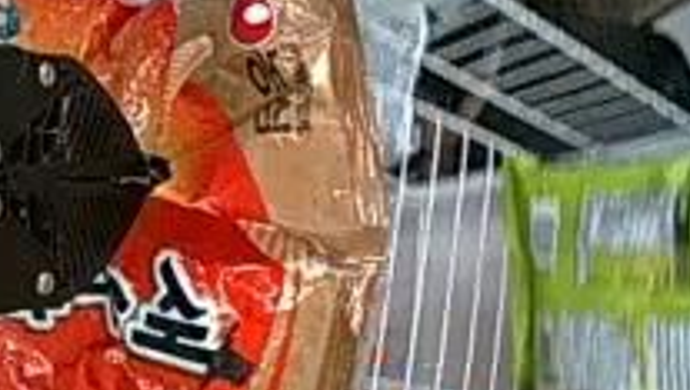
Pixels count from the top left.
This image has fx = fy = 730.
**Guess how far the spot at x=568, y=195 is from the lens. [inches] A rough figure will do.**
Around 17 inches.

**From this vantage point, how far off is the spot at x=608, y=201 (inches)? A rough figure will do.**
Around 16 inches.

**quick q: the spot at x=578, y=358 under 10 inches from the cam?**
No.

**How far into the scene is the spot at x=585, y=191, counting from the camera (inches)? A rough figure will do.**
Around 17 inches.

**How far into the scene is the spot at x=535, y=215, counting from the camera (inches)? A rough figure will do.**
Around 17 inches.

